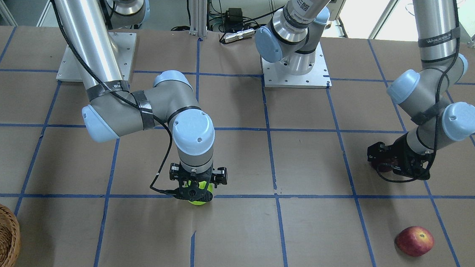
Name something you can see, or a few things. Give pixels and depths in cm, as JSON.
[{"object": "aluminium frame post", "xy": [198, 14], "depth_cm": 110.8}]
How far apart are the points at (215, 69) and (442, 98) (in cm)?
71.2
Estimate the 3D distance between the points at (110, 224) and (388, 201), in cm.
80.6
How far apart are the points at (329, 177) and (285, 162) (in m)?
0.14
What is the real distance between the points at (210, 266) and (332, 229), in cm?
35.6
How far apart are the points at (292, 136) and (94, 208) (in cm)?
65.0
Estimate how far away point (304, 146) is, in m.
0.96
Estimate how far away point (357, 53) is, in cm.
118.6
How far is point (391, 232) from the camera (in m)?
0.83
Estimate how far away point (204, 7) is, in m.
1.10
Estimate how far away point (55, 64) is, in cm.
108.8
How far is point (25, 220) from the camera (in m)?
0.80
